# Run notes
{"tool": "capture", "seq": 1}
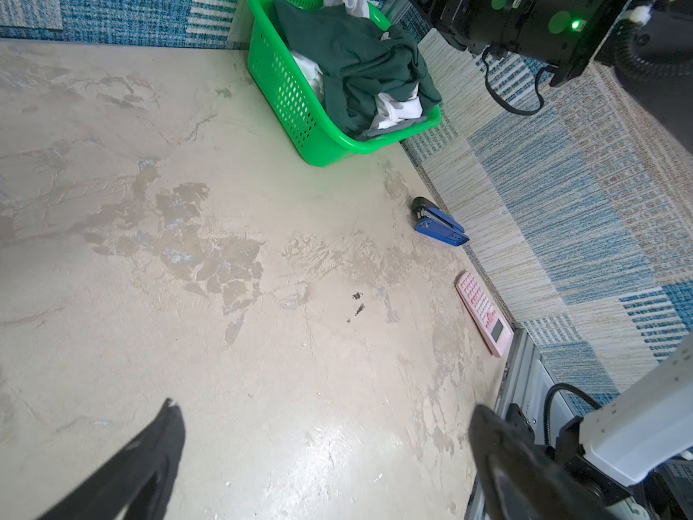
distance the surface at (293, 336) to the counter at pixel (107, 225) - 0.211 m
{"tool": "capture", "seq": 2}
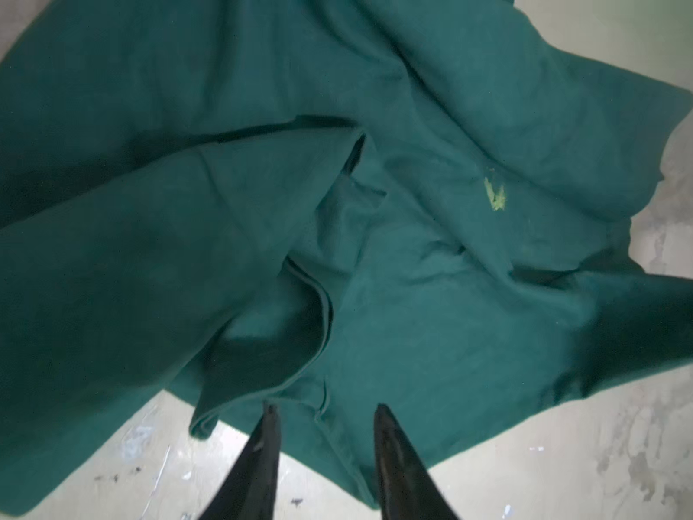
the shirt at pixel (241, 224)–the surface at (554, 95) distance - 0.208 m
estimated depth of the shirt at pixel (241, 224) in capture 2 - 0.132 m
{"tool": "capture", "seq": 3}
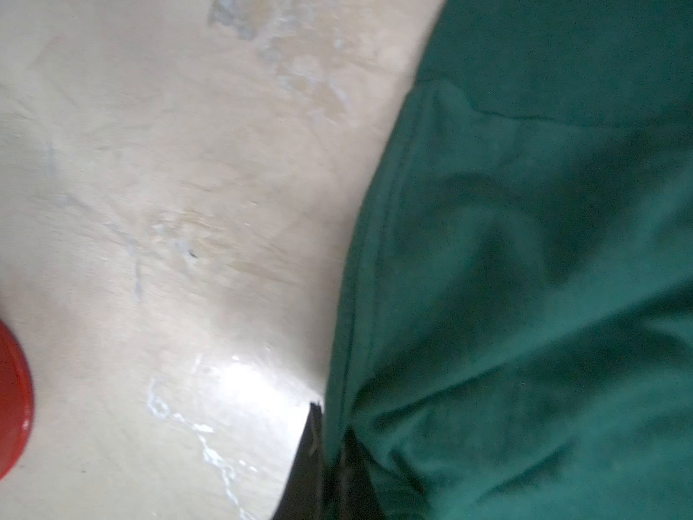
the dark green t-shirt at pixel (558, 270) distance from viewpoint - 0.110 m
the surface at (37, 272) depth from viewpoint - 0.124 m
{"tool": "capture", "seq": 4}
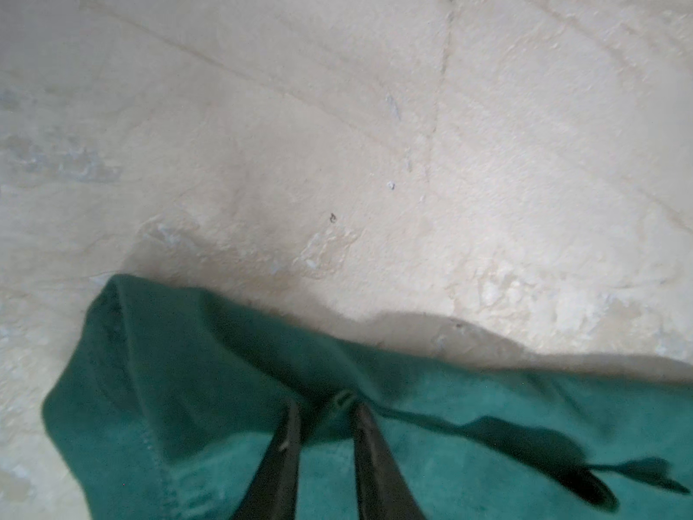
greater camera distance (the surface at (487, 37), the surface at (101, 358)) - the surface at (487, 37)
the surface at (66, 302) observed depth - 0.093 m
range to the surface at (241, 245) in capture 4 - 0.103 m
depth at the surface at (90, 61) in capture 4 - 0.088 m
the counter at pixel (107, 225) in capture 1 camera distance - 0.255 m
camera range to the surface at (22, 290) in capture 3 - 0.124 m
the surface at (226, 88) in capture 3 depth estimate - 0.120 m
